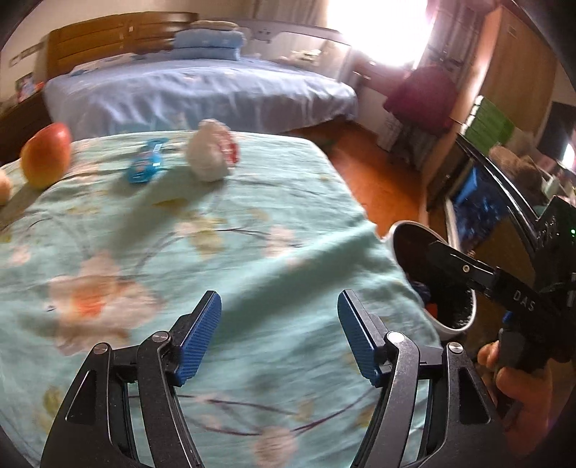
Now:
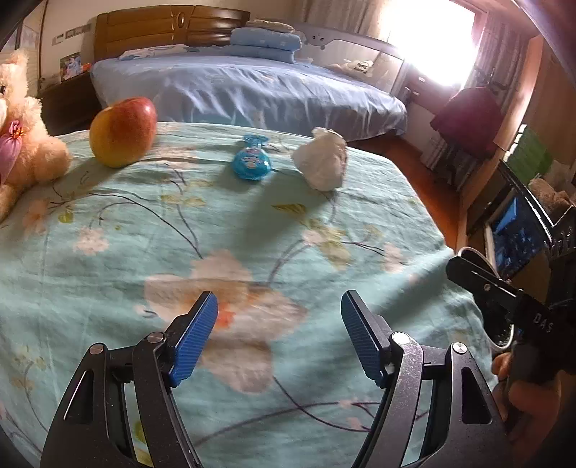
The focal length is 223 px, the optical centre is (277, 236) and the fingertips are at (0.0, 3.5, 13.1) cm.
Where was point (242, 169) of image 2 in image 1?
[132, 173]
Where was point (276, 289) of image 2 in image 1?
[139, 282]
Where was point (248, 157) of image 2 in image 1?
[140, 161]
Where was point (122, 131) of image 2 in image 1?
[40, 157]
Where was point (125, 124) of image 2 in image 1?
[40, 151]
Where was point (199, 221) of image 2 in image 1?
[91, 227]
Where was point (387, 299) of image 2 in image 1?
[252, 287]
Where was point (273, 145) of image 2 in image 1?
[173, 145]
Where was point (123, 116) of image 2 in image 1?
[38, 144]
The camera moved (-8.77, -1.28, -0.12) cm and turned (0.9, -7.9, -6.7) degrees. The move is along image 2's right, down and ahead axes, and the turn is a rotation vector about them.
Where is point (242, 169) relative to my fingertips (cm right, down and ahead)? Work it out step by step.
Match in image 1: (132, 173)
Lens distortion: too large to triangulate
Depth ~ 23.1 cm
Right of the camera ~ -3.7 cm
Down from the camera ~ -7.3 cm
Offset = (right, down, depth) - fingertips = (-3.7, -7.3, 23.1) - (0.0, 3.5, 13.1) = (-3.7, -10.8, 10.0) cm
Between the fingers? no
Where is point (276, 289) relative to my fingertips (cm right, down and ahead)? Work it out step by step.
Match in image 1: (139, 282)
Lens distortion: too large to triangulate
Depth ~ 15.9 cm
Right of the camera = (x - centre x) * depth / focal length = (276 - 277) * 15.9 / 223 = -0.1 cm
Down from the camera = (y - centre y) * depth / focal length = (289 - 236) * 15.9 / 223 = 3.8 cm
Offset = (right, down, depth) - fingertips = (-0.1, 3.8, 15.9) - (0.0, 3.5, 13.1) = (-0.1, 0.3, 2.8) cm
Between the fingers? no
